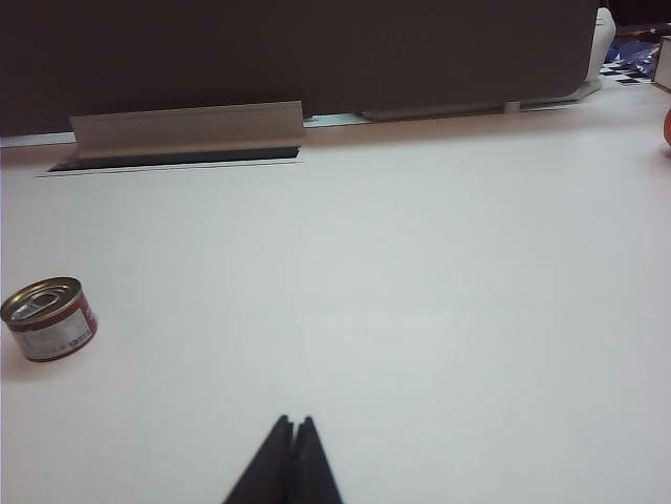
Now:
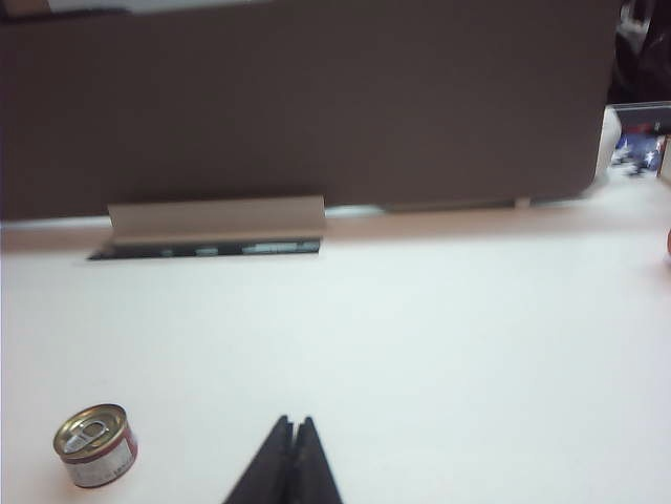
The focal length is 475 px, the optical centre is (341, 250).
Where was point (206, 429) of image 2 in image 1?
[172, 307]
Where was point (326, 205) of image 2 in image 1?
[305, 114]
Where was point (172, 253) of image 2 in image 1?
[140, 163]
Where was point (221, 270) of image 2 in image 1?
[193, 175]
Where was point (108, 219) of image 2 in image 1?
[72, 135]
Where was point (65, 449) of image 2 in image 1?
[12, 317]
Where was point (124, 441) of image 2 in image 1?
[79, 311]
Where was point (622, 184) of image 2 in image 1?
[615, 89]
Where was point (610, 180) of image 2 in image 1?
[603, 85]
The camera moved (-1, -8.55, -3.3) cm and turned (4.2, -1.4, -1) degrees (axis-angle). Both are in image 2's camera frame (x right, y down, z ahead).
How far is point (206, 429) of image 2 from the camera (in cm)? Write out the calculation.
In image 1: (172, 307)
Lens distortion: small
Corrected for the turn = (172, 307) rotated by (-4.2, 1.4, 1) degrees = (182, 339)
Shift in y = 339 - 429 = -90 px
Pixels from centre = 339 - 250 = 89 px
Depth = (focal length * move down - pixels from centre * move ahead) / shift = (475 * (-8.55) - 89 * (-3.3)) / (-90) = (-4061.25 - (-293.7)) / (-90) = -3767.55 / (-90) = 41.9 cm
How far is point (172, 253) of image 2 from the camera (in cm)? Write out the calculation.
In image 1: (140, 163)
Lens distortion: small
Corrected for the turn = (140, 163) rotated by (-4.2, 1.4, 1) degrees = (157, 196)
Shift in y = 196 - 253 = -57 px
Pixels from centre = 196 - 250 = -54 px
Depth = (focal length * move down - pixels from centre * move ahead) / shift = (475 * (-8.55) - (-54) * (-3.3)) / (-57) = (-4061.25 - 178.2) / (-57) = -4239.45 / (-57) = 74.4 cm
